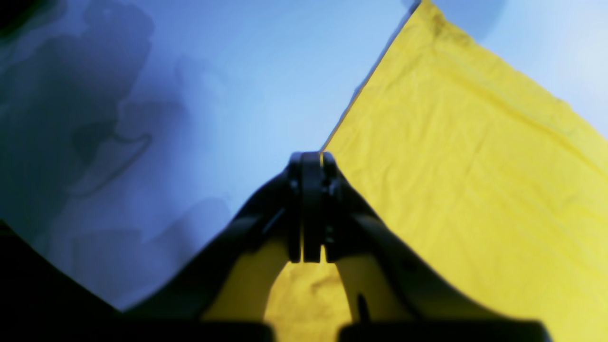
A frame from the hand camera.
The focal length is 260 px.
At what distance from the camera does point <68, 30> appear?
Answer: 11.1 inches
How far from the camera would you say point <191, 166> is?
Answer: 10.1 inches
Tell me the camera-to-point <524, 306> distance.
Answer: 9.7 inches
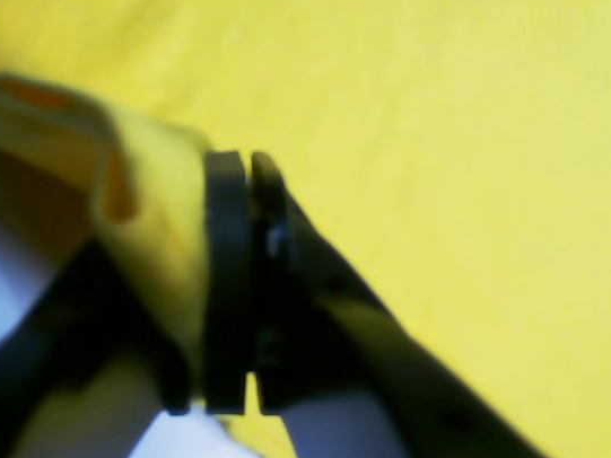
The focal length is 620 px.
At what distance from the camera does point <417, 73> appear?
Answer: 9.6 inches
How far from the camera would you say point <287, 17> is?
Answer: 8.6 inches
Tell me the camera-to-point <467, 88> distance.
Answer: 10.1 inches
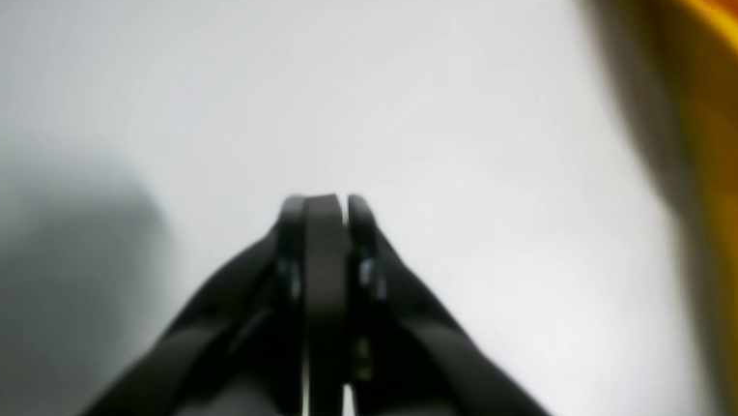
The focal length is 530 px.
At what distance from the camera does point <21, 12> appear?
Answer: 7.5 inches
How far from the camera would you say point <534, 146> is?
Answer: 7.8 inches
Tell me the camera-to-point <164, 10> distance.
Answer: 7.7 inches
